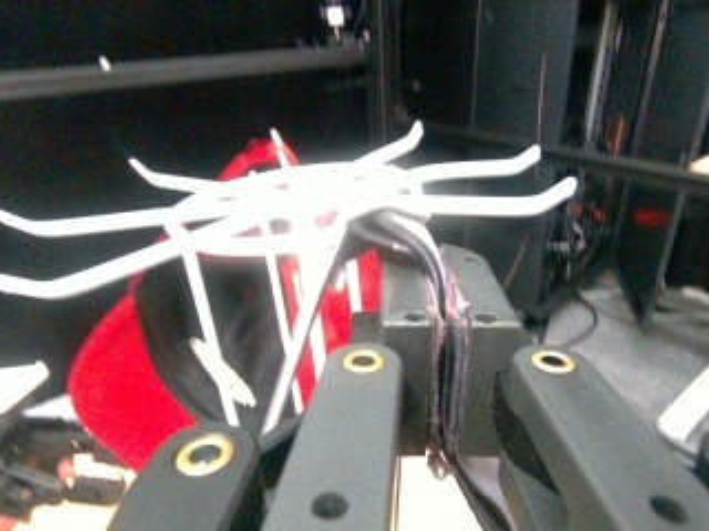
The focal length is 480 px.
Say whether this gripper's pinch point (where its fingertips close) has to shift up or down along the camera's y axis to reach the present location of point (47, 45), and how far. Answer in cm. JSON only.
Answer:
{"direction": "up", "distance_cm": 46.3}

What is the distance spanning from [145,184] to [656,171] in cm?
116.3

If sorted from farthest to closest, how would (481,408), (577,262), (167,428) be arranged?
(577,262) → (167,428) → (481,408)

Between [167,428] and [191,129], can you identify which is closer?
[167,428]

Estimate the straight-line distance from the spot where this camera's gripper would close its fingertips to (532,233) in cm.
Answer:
161.4

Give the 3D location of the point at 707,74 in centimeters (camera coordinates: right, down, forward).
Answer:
(91.9, -49.9, 119.4)

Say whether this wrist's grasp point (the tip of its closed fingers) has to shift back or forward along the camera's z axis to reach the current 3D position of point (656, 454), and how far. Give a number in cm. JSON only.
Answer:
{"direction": "back", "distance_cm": 6.0}

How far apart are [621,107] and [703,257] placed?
67.5 centimetres

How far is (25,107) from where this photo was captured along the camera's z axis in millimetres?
1031

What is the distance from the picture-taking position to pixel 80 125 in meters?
1.104

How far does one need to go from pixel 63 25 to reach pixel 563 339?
5.636ft

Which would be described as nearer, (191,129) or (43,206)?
(43,206)

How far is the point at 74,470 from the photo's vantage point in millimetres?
433

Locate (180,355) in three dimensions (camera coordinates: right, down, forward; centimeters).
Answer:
(-13.7, 7.1, 38.9)

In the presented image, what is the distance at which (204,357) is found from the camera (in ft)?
1.306

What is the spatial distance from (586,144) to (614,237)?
0.406 m

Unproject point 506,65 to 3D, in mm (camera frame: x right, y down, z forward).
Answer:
(458, -604, 1422)

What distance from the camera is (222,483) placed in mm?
53

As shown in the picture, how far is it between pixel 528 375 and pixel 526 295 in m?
1.763

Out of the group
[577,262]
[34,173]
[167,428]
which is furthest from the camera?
[577,262]

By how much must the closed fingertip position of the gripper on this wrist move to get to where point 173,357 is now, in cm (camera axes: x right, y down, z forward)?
(-15.6, 6.6, 27.3)

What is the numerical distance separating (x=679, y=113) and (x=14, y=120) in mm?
1707

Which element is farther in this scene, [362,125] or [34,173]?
[362,125]

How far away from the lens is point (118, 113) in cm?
113.9

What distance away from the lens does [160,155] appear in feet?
4.043

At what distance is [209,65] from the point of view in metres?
1.156

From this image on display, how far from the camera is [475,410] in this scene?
0.081 m
